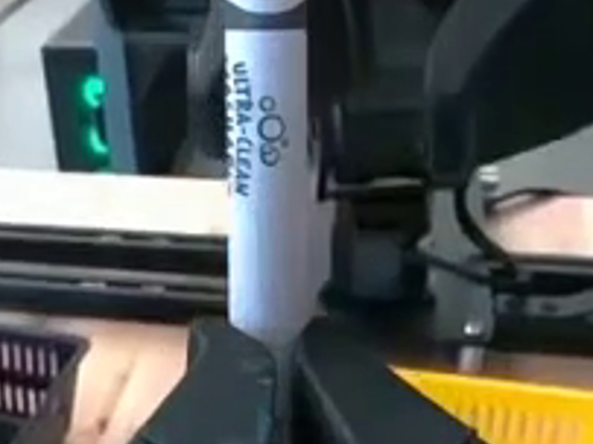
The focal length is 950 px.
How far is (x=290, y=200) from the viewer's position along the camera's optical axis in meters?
0.101

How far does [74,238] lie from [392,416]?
0.558 meters

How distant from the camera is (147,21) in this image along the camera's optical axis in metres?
0.225

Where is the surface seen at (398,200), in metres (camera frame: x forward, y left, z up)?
(0.523, -0.054, 0.012)

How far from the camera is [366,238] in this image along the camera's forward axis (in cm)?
52.4

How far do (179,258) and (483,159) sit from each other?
492 millimetres

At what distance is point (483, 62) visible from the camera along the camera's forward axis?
11.4cm

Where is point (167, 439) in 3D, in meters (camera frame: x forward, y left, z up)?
(0.073, 0.010, -0.017)

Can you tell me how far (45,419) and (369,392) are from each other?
1.224 feet

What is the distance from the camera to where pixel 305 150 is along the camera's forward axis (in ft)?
0.334

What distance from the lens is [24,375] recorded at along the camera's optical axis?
0.474 metres

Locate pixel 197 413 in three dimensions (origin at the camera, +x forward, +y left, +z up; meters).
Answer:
(0.079, 0.008, -0.016)

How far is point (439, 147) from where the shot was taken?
114mm

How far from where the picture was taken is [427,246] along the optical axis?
22.23 inches

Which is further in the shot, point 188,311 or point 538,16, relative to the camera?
point 188,311

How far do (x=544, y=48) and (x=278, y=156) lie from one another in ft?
0.146

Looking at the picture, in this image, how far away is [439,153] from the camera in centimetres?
11.4

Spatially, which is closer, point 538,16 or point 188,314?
point 538,16

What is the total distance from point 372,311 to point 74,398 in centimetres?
17.2

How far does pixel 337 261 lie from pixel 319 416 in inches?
17.95
